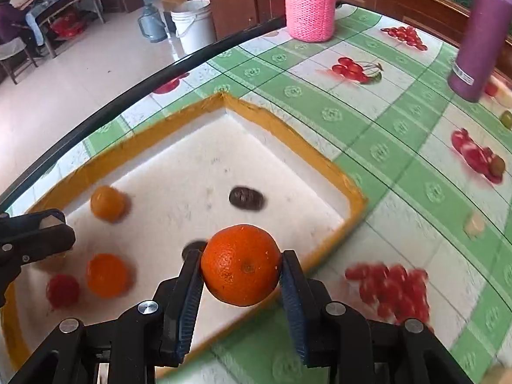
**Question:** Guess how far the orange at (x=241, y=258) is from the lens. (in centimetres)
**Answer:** Roughly 10.4 centimetres

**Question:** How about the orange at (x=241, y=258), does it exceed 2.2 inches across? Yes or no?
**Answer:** No

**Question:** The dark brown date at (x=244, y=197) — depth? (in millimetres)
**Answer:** Roughly 213 millimetres

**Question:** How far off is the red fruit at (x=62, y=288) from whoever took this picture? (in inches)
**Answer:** Roughly 6.9 inches

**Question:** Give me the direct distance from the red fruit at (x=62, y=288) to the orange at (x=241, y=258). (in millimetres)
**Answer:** Roughly 172 millimetres

